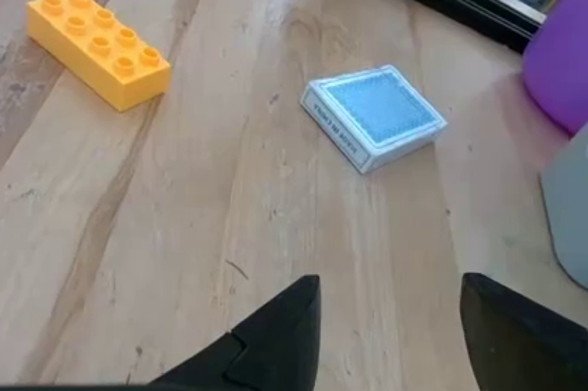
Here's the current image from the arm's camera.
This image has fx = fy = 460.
Prompt: Relative to my gripper, is the orange brick at x=76, y=28 on the left or the right?
Response: left

Prompt: If we only count the gripper's forward direction, how far is the orange brick at x=76, y=28 from the fingertips? A rough figure will do.
Response: about 14 cm

Prompt: Camera frame question: should the TCP go up or down to point at the orange brick at x=76, y=28?
Response: up

